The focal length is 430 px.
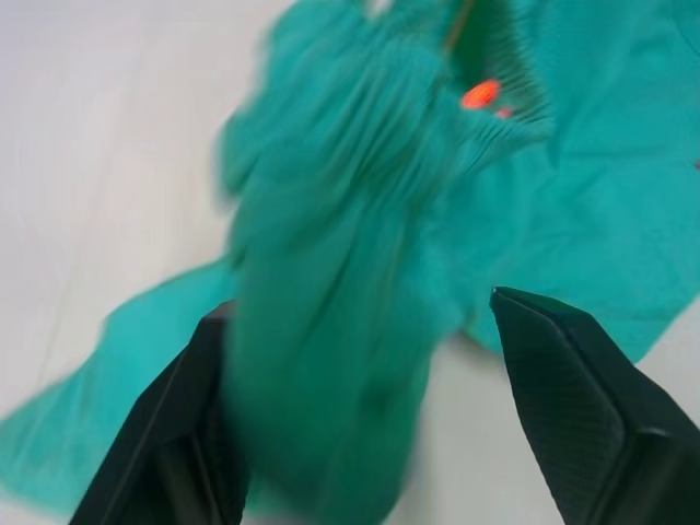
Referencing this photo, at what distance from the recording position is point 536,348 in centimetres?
8.0

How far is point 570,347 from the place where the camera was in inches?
2.77

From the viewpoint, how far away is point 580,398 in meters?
0.07

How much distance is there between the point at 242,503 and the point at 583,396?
0.192ft

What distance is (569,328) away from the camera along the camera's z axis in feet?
0.24

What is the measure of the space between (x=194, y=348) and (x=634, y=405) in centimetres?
6.8

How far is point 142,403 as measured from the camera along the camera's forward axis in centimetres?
6.4

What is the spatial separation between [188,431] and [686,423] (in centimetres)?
7.0

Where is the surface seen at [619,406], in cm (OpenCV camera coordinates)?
(3.9, 2.0, 6.1)

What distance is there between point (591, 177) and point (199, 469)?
0.21 m

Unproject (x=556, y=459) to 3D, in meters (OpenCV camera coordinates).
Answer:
(0.036, 0.034, 0.075)

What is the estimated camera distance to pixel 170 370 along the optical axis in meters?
0.07

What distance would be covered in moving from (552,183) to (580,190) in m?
0.01

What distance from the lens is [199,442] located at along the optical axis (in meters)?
0.06

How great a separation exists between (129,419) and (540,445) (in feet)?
0.23

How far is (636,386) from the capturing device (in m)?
0.06

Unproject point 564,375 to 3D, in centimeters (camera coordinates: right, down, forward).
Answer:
(3.6, 1.9, 7.1)

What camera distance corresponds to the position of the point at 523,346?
8.5 centimetres
